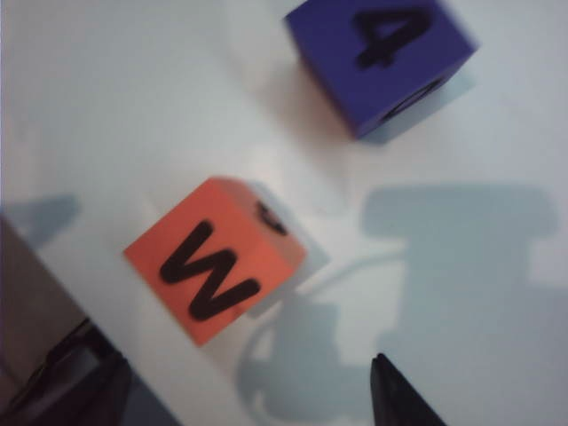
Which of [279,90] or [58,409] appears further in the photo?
[279,90]

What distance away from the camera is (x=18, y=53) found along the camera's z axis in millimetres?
218

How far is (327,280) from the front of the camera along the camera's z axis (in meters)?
0.20

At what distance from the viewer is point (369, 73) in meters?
0.15

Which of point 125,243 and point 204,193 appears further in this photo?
point 125,243

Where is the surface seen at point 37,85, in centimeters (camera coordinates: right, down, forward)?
(-13.5, -6.8, 21.8)

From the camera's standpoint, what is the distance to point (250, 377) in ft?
0.70

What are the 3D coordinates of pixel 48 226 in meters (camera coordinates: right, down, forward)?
(-0.132, 0.008, 0.223)

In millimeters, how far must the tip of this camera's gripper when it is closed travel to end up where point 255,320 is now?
117

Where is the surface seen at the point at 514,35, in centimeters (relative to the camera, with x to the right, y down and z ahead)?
(10.3, -8.1, 18.5)

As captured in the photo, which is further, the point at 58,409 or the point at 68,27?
the point at 68,27

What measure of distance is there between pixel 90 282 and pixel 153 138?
0.285 ft

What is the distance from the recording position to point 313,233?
8.00 inches

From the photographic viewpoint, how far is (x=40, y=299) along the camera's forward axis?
3.636 feet

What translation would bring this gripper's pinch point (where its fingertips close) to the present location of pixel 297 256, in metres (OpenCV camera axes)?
(0.013, -0.017, 0.082)

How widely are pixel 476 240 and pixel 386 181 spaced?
0.05 meters

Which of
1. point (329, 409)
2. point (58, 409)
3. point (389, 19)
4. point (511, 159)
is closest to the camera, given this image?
point (58, 409)

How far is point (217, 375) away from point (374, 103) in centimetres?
16.0

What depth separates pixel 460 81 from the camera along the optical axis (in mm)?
189

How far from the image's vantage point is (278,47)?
0.654 feet

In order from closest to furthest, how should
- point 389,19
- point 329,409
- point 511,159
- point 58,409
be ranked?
point 58,409, point 389,19, point 511,159, point 329,409

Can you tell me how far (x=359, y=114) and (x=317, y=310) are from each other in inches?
4.11

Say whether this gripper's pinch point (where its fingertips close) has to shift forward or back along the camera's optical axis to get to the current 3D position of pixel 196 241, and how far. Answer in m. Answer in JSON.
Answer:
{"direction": "forward", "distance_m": 0.063}

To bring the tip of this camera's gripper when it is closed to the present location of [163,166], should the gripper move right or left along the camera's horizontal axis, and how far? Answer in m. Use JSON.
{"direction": "left", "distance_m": 0.057}

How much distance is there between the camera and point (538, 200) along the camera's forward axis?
188mm

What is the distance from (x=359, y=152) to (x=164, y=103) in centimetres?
10.3

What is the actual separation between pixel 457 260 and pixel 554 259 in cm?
4.3
